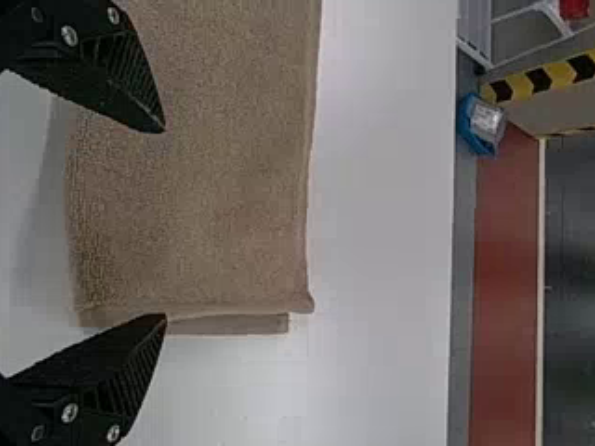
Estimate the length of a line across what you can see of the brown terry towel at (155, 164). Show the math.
True size ≈ 16.5 cm
Endpoints: (67, 163), (307, 168)
Size in pixels = √((307 − 67)² + (168 − 163)²) = 240 px
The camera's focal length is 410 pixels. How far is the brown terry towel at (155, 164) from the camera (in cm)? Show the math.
Depth = focal length × true size / size in pixels = 410 × 16.5 / 240 = 28.2 cm
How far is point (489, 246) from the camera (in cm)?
224.7
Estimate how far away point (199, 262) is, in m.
0.264
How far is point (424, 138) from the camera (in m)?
0.439
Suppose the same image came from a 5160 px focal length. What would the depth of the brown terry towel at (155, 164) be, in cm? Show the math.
Depth = focal length × true size / size in pixels = 5160 × 16.5 / 240 = 354.8 cm
